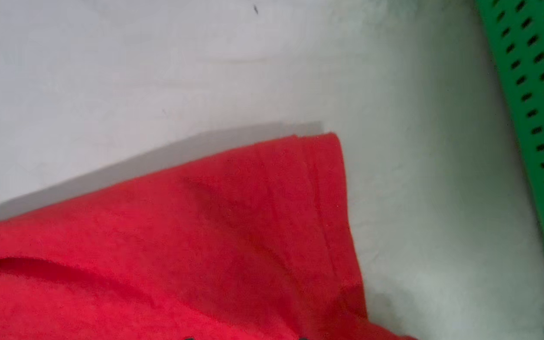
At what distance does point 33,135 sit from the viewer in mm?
147

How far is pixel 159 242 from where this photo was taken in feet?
0.419

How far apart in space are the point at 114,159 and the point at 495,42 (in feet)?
0.640

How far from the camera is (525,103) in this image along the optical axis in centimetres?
14.1

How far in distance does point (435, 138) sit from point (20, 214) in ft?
0.688

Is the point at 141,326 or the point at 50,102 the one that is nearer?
the point at 141,326

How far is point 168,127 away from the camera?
153 millimetres

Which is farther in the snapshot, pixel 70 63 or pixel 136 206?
pixel 70 63

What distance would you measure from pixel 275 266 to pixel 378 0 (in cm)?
14.4

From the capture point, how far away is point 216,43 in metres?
0.163

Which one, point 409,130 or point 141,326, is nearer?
point 141,326

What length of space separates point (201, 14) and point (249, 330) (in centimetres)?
15.5

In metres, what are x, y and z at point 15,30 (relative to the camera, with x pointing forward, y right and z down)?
(0.157, -0.144, -0.073)

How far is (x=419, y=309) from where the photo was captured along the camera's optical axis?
144 mm

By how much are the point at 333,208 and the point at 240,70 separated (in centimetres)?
8.4

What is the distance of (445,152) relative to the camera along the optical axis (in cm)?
15.9

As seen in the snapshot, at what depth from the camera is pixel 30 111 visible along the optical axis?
0.490 feet

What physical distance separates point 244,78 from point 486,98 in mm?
126

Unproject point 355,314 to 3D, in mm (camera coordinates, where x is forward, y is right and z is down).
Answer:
(136, 38, 64)

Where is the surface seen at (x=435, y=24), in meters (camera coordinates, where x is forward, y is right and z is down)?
(0.171, 0.086, -0.071)

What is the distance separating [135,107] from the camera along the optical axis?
6.04 inches
